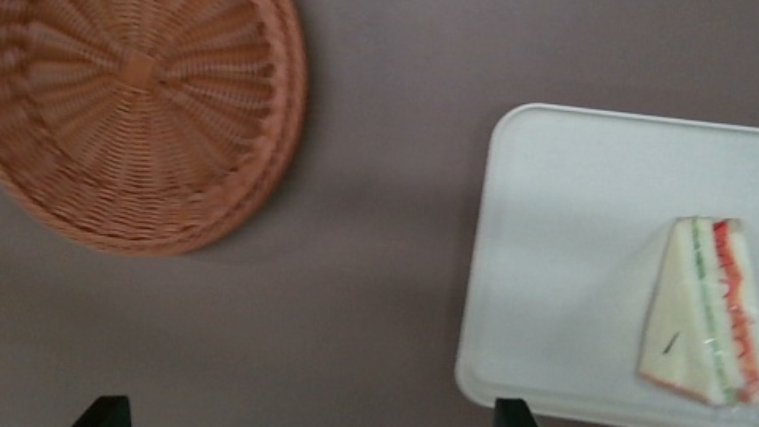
Of the sandwich at (709, 313) and the reddish-brown wicker basket at (130, 56), which has the smaller depth?
A) the reddish-brown wicker basket
B) the sandwich
B) the sandwich
Tell me how far into the scene the cream tray at (565, 233) sits, measured from the camera.
A) 13.3 centimeters
B) 25.9 centimeters
C) 50.2 centimeters
C) 50.2 centimeters
I'm about to grab the sandwich at (709, 313). How wide is it?
A) 7.9 centimeters
B) 15.2 centimeters
C) 29.1 centimeters
A) 7.9 centimeters
